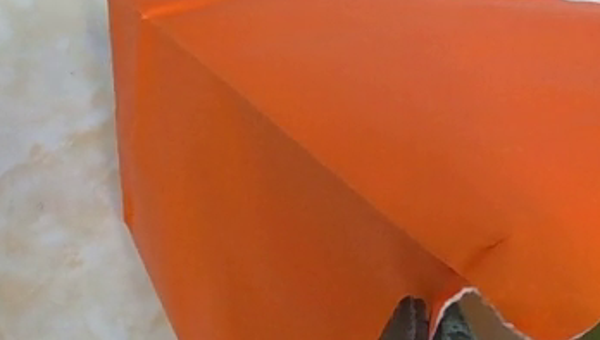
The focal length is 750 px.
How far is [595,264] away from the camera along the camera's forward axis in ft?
0.388

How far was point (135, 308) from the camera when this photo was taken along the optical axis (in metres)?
0.361

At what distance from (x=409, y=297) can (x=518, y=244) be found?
0.024 metres

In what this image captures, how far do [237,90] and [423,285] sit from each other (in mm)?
85

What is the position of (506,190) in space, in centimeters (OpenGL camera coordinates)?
(4.0, -0.4, -13.9)

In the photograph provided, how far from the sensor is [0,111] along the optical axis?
362 millimetres

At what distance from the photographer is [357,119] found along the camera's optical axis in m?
0.174

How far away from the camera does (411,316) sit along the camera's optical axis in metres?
0.128

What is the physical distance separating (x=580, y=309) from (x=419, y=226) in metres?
0.037

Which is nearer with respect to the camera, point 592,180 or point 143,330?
point 592,180

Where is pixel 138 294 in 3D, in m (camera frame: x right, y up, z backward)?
(-0.074, -0.059, -0.364)

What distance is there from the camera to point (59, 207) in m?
0.361

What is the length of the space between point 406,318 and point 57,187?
268mm

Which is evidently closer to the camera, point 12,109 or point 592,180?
point 592,180

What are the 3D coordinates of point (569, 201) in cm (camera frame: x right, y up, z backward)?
(5.0, -0.6, -13.2)

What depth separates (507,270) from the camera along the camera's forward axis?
0.125 m

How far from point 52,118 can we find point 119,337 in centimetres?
10.6

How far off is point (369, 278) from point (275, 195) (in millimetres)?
44

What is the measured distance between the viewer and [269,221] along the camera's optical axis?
0.197 meters

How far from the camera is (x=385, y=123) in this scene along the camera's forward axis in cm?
16.9
